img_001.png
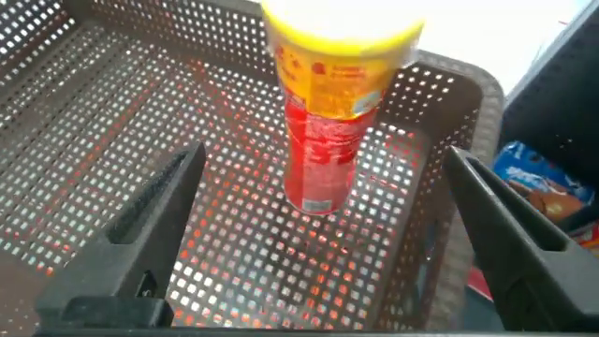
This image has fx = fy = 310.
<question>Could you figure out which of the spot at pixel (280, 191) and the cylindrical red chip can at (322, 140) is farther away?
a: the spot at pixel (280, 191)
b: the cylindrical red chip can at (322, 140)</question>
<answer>a</answer>
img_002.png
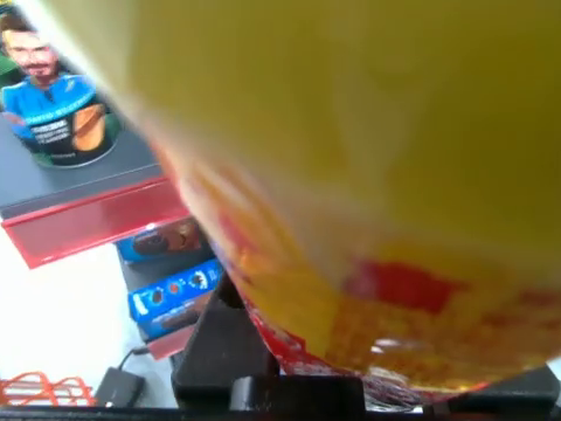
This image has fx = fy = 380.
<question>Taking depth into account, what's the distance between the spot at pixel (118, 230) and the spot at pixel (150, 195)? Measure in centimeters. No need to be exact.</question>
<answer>4 cm</answer>
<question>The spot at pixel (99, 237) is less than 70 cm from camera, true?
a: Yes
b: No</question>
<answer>a</answer>
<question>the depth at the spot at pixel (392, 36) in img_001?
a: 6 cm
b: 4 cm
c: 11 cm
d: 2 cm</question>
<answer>c</answer>
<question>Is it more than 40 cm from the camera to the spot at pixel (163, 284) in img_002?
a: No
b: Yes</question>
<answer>b</answer>
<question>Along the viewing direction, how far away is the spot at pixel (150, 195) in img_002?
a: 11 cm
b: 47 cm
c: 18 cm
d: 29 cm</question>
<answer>d</answer>
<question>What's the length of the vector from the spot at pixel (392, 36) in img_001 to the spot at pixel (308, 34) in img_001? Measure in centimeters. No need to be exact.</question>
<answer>3 cm</answer>
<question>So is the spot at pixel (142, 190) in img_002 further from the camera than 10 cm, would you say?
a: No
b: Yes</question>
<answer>b</answer>
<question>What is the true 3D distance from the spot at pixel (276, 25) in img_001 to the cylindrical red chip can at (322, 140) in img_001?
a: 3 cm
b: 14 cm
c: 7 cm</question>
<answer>c</answer>
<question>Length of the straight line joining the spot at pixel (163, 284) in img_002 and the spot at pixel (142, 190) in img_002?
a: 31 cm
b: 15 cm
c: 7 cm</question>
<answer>a</answer>
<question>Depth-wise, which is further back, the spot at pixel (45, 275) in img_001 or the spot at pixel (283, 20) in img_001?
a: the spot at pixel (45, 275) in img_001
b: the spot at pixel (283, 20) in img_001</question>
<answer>a</answer>
